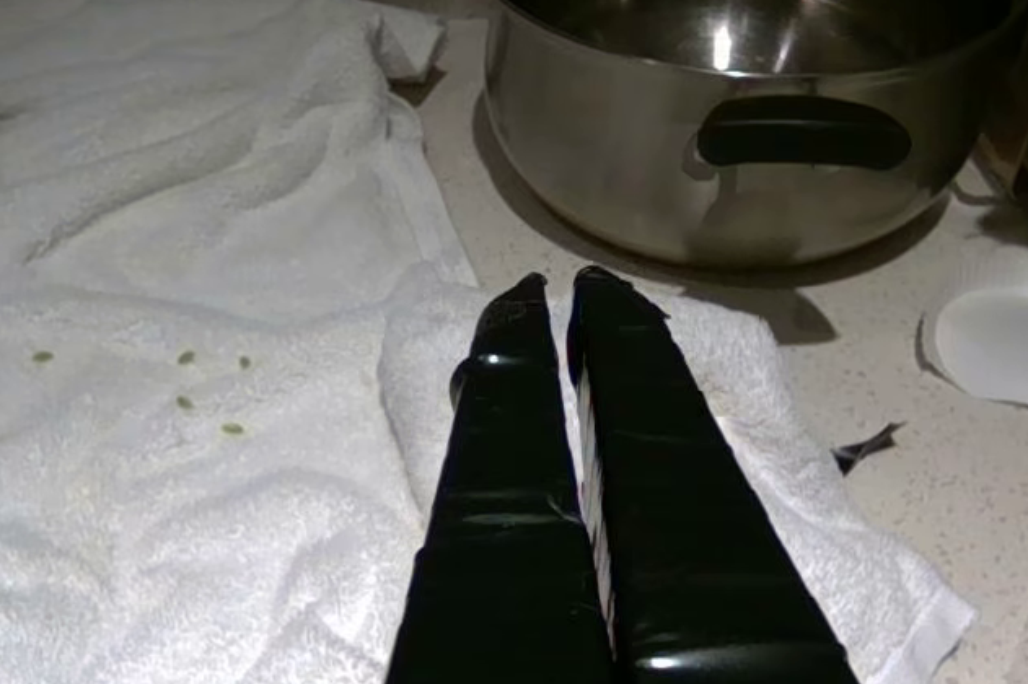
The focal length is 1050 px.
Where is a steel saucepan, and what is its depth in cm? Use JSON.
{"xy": [760, 23], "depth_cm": 58.8}
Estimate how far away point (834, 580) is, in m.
0.328
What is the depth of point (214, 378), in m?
0.431
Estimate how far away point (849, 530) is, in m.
0.343
